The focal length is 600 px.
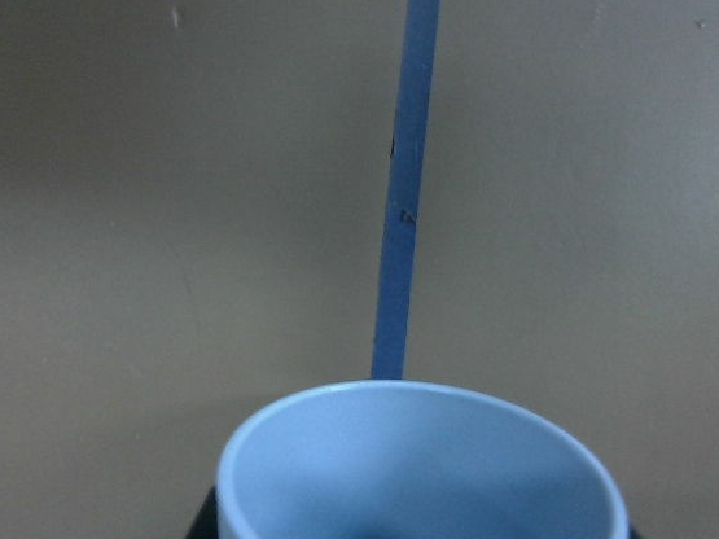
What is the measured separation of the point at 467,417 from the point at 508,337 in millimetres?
51

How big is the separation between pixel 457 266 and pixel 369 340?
0.119ft

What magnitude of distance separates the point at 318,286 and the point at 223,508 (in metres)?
0.084

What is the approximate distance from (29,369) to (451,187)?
13.7cm

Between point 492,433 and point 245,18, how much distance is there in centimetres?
13.8

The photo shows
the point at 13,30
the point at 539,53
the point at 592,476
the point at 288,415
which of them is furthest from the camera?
the point at 539,53

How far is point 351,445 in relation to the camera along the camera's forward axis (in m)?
0.146

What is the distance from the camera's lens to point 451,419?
0.485 feet

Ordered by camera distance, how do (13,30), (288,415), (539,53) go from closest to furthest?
(288,415) < (13,30) < (539,53)

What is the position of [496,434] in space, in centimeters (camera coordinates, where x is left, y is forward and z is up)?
(-3.3, 14.3, -3.9)

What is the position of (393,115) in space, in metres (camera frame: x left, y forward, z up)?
(-0.010, 0.188, 0.048)

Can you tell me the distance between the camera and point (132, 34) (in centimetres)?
17.9

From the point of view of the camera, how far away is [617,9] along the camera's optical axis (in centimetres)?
19.9

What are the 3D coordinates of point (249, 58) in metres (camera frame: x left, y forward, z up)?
(0.033, 0.183, 0.064)

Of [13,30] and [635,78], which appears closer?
[13,30]

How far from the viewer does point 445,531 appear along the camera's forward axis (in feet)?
0.461

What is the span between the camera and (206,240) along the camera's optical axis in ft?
0.590

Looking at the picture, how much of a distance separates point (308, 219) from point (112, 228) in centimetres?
5.8

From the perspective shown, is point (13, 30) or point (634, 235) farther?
point (634, 235)

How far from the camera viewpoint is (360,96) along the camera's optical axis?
18.7 cm

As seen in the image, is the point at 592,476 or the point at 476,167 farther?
the point at 476,167

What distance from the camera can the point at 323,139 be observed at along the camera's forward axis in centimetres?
18.5

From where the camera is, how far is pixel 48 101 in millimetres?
175
